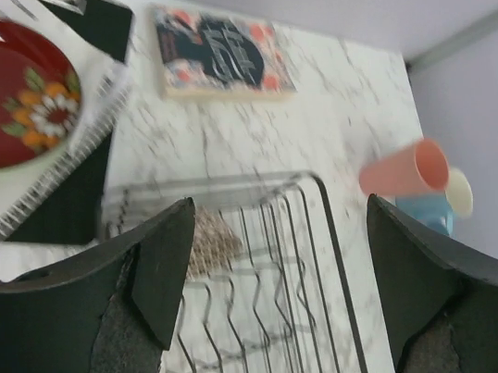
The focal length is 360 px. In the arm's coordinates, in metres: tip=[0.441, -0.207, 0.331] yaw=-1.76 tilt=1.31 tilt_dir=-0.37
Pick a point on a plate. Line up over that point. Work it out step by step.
Plate: at (31, 81)
Going straight down, the gripper lands at: (119, 268)
Offset right in the picture: about -0.119 m
Offset up in the picture: about 0.176 m
Picture right, in the arm's axes = (cos(yaw), sin(yaw)) = (cos(-1.76), sin(-1.76)) = (-0.188, -0.982)
Picture up, in the arm's axes = (-sin(yaw), cos(yaw)) = (0.982, -0.188)
Move = offset right * picture right + offset up * picture up = -0.119 * (-0.188, -0.982) + 0.176 * (0.982, -0.188) = (0.195, 0.084) m
Goal = tip + move = (0.441, -0.207) + (0.195, 0.084) = (0.636, -0.123) m
Length of the move = sqrt(0.195^2 + 0.084^2) = 0.212 m
Lined up to begin with (within 0.02 m)? 0.212 >= 0.02, so no
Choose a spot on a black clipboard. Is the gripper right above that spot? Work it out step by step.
Black clipboard: at (66, 219)
Going straight down, the gripper lands at: (119, 268)
Offset right in the picture: about -0.059 m
Offset up in the picture: about 0.045 m
Picture right, in the arm's axes = (cos(yaw), sin(yaw)) = (cos(-1.76), sin(-1.76)) = (-0.188, -0.982)
Picture up, in the arm's axes = (-sin(yaw), cos(yaw)) = (0.982, -0.188)
Move = offset right * picture right + offset up * picture up = -0.059 * (-0.188, -0.982) + 0.045 * (0.982, -0.188) = (0.055, 0.049) m
Goal = tip + move = (0.441, -0.207) + (0.055, 0.049) = (0.496, -0.158) m
Length of the move = sqrt(0.055^2 + 0.049^2) = 0.074 m
Lined up (within 0.02 m)? 0.074 >= 0.02, so no
